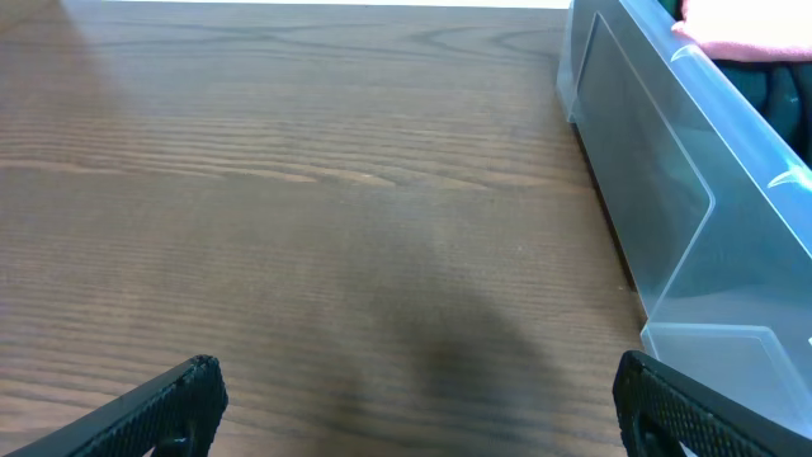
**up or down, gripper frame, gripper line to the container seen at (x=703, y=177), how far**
0.8 inches up

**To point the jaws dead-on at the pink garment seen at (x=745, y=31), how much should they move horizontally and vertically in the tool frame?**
5.5 inches right, 2.8 inches up

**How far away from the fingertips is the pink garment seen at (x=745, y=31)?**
around 7.8 inches

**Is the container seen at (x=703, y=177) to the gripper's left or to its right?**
right

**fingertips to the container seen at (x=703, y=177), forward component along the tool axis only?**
around 3.2 inches

